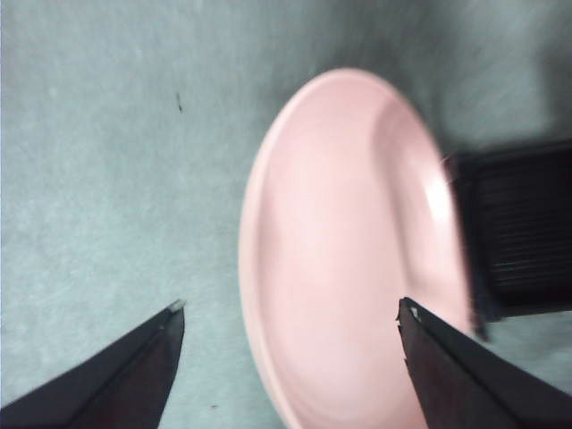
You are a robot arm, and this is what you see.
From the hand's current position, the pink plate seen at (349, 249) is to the right.
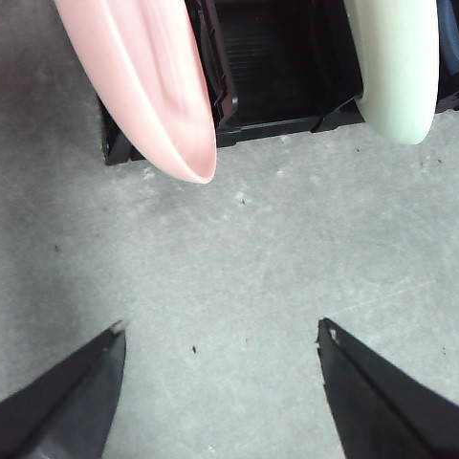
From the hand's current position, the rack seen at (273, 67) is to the right.
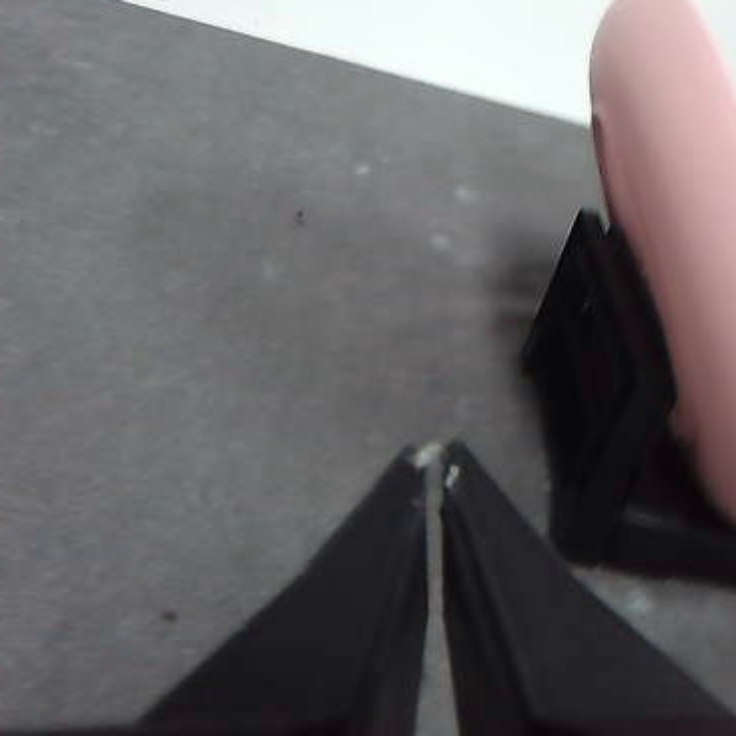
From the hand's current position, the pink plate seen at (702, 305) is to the right.
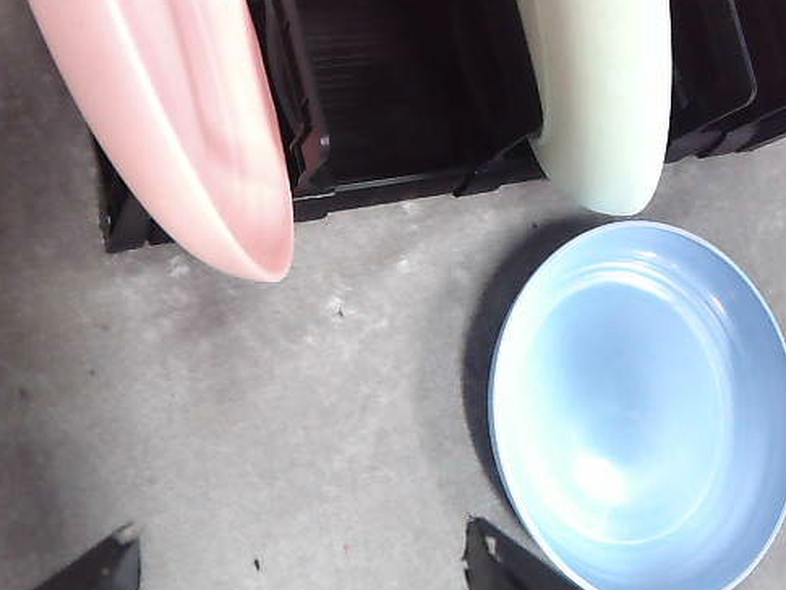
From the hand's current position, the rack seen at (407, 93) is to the right.
